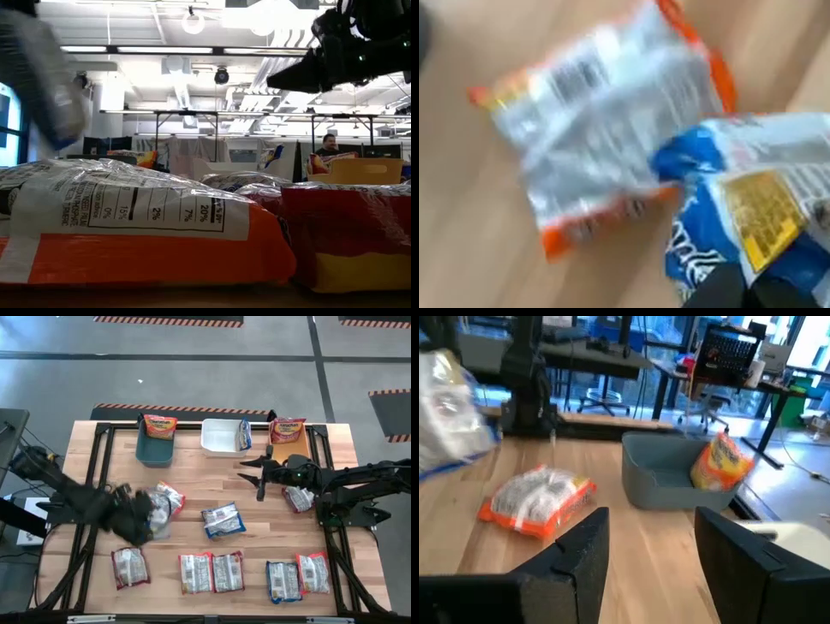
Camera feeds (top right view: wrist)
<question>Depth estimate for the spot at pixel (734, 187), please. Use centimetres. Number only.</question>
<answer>11.0</answer>
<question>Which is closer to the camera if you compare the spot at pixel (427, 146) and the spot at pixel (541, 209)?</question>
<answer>spot at pixel (541, 209)</answer>
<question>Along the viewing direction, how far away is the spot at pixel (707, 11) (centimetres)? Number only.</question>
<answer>31.0</answer>
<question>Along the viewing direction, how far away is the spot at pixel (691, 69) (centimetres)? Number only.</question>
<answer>27.0</answer>
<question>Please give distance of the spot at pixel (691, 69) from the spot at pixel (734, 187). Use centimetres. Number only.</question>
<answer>16.8</answer>
